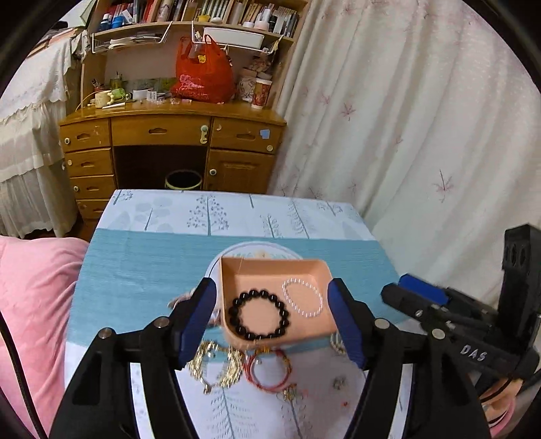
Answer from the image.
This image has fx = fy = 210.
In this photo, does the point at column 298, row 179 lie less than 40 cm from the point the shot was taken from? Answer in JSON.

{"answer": false}

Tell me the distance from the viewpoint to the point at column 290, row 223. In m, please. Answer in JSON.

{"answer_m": 0.465}

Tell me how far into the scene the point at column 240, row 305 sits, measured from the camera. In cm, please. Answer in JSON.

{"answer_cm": 29.4}

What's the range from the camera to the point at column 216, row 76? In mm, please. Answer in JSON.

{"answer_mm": 756}

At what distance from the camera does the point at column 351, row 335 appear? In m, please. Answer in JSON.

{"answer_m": 0.080}

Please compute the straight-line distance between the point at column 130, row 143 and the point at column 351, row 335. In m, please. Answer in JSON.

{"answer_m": 1.046}

